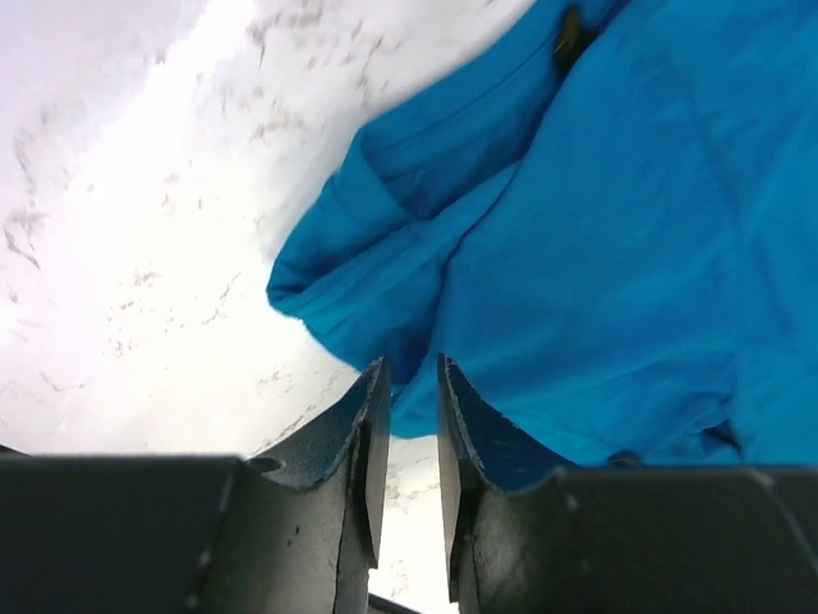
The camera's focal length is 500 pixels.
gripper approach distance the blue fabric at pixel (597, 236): 0.070 m.
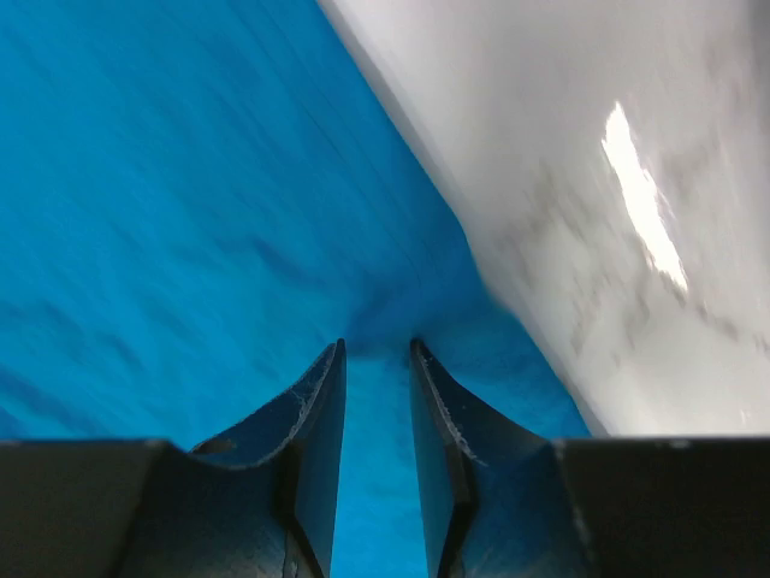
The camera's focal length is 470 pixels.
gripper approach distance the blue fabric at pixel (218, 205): 0.036 m.
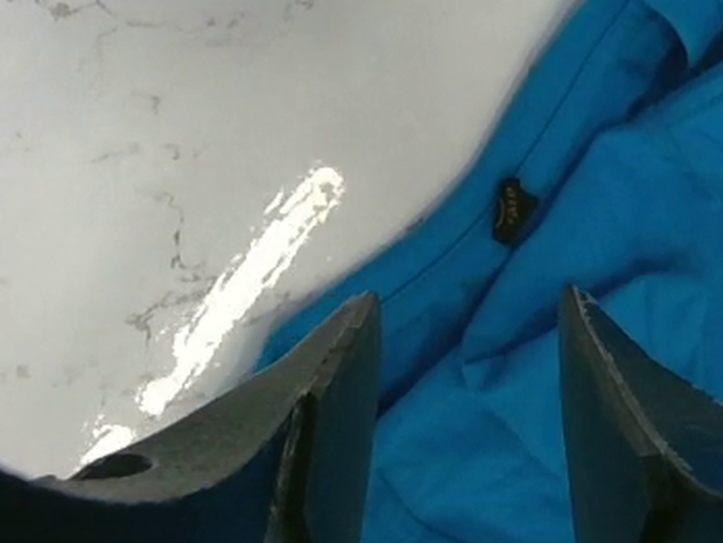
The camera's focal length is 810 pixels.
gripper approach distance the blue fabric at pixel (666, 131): 0.082 m.
